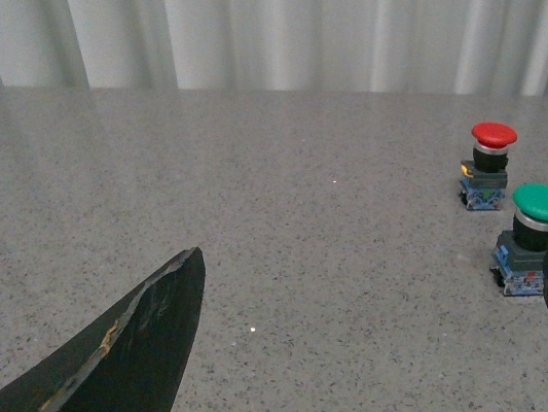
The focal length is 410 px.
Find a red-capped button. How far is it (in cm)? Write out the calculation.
Position in the image: (491, 134)
Opposite edges: (472, 131), (516, 139)
Size in the image = √((516 − 472)² + (139 − 131)²) = 45 px
Physical size ≈ 3.7 cm
Distance = focal length × physical size ÷ size in the image = 410 × 3.7 ÷ 45 = 33.7 cm
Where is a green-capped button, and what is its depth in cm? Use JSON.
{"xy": [542, 201], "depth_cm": 26.3}
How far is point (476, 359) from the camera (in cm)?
24.5
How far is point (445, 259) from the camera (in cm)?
32.4
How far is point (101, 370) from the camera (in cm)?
6.2
